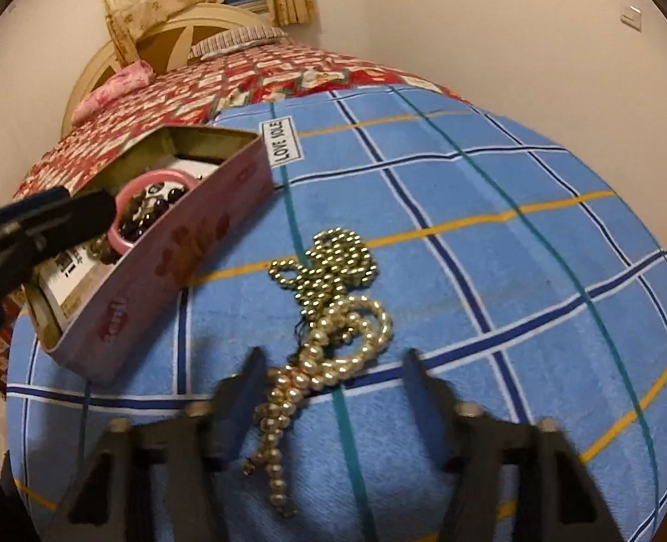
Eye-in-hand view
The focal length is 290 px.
- Which is nearer to us in this shot, the point at [433, 508] or the rounded table at [526, 244]? Answer in a sentence.
- Of the rounded table at [526, 244] and the point at [433, 508], the one nearer the lens is the point at [433, 508].
- Which is nearer to us in this shot, the open pink tin at [173, 262] or the point at [403, 159]? Answer in a sentence.
- Of the point at [403, 159] and the open pink tin at [173, 262], the one nearer the lens is the open pink tin at [173, 262].
- Which is nearer to us in this shot, the point at [530, 428] or the point at [277, 300]? Answer in a sentence.
- Of the point at [277, 300] and the point at [530, 428], the one nearer the lens is the point at [530, 428].
- Which is nearer to us in this shot, the point at [424, 380] or the point at [206, 240]? Answer in a sentence.
- Of the point at [206, 240] and the point at [424, 380], the one nearer the lens is the point at [424, 380].
- Quick check: how far is the open pink tin at [173, 262] from the point at [403, 159] (centimeters)? Answer in a sentence.
- The distance separating the open pink tin at [173, 262] and the point at [403, 159] is roughly 18.8 cm.
- For this image, determine the depth of the point at [299, 443]. Report lengths in centimeters. Answer in a sentence.
- The range from the camera to the point at [299, 443] is 10.3 cm.
